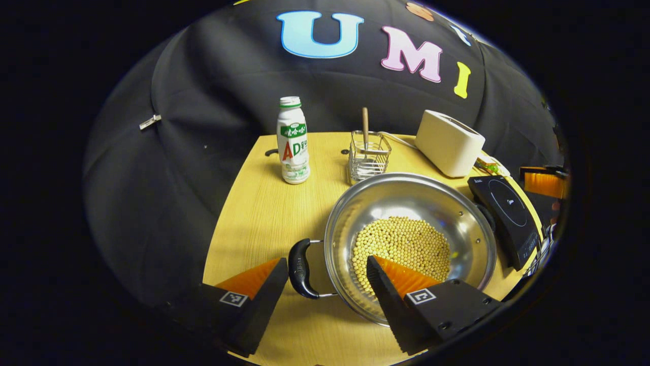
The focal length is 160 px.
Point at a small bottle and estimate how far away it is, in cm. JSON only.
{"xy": [292, 125], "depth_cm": 26.1}
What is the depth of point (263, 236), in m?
0.241
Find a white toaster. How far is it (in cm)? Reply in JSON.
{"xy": [450, 143], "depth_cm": 34.2}
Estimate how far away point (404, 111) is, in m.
0.619
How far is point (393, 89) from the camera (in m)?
0.538
